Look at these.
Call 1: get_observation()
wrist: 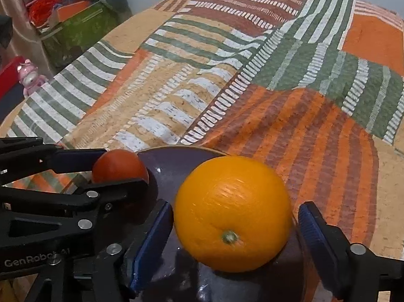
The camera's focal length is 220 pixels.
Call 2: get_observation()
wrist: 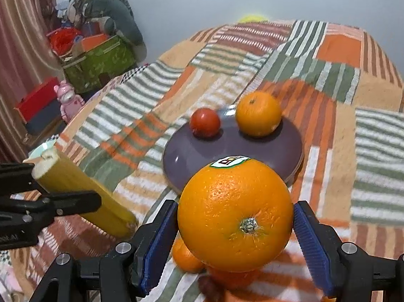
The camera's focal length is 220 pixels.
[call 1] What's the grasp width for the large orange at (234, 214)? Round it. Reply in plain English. About 6 cm.
